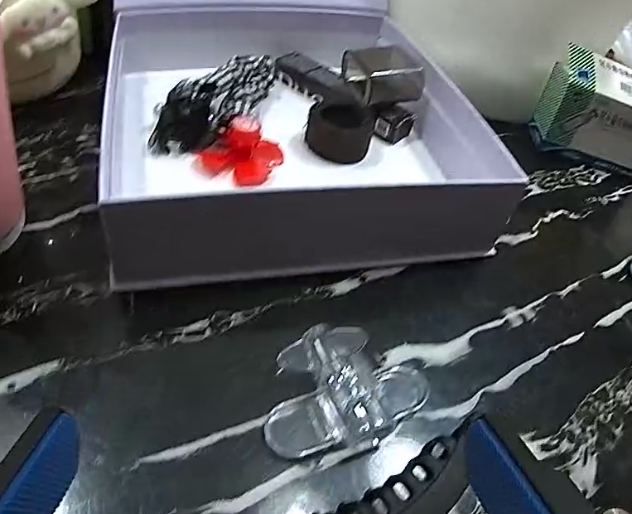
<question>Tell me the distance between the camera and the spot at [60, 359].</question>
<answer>About 0.209 m from the camera.</answer>
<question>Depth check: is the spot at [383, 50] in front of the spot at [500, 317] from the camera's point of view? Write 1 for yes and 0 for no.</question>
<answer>0</answer>
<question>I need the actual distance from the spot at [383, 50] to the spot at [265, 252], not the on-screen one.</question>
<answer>Close to 0.187 m.</answer>
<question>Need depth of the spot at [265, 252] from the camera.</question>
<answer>Approximately 0.249 m.</answer>
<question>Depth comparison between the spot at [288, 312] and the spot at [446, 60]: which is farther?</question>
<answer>The spot at [446, 60], I'd say.</answer>
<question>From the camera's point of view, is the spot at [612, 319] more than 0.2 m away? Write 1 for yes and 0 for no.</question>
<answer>1</answer>
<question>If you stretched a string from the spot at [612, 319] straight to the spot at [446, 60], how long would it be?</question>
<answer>Somewhere around 0.241 m.</answer>
